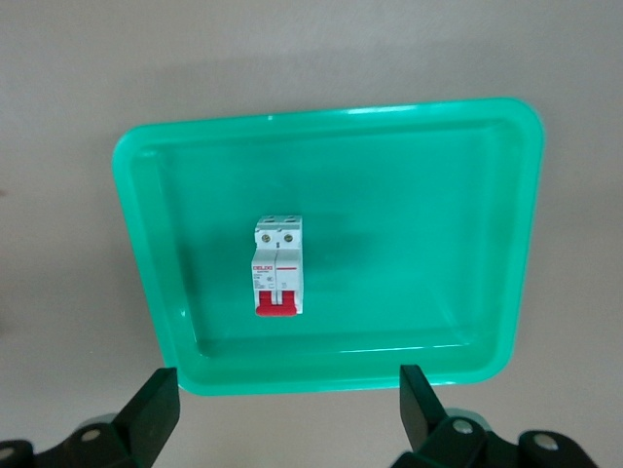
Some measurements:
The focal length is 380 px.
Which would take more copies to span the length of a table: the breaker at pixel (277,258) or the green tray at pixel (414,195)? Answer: The breaker
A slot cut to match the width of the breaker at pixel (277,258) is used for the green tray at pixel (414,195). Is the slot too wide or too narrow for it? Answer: Too narrow
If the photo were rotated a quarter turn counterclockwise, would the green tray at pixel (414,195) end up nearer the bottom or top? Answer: Top
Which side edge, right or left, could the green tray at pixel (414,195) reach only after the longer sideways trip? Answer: Left
